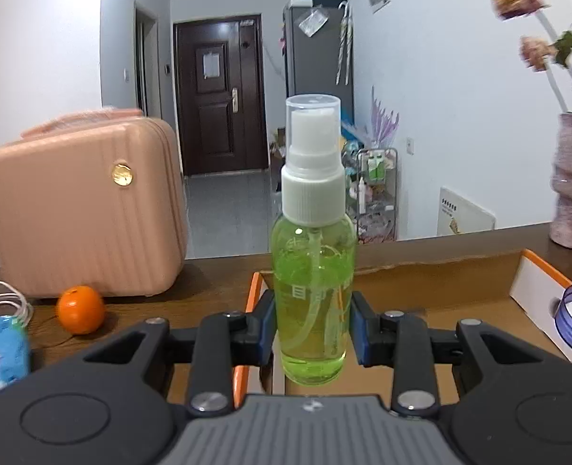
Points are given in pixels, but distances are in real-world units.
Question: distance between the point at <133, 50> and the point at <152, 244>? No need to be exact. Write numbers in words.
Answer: Three hundred twenty-two centimetres.

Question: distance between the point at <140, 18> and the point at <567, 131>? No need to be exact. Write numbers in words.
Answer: Three hundred eighty-two centimetres.

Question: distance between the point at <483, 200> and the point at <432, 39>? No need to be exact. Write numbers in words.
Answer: Seventy-nine centimetres.

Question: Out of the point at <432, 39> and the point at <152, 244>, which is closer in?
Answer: The point at <152, 244>.

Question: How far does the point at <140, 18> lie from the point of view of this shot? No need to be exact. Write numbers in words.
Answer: Two hundred ninety-seven centimetres.

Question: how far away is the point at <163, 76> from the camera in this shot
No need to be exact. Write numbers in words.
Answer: Three hundred eighty-two centimetres.

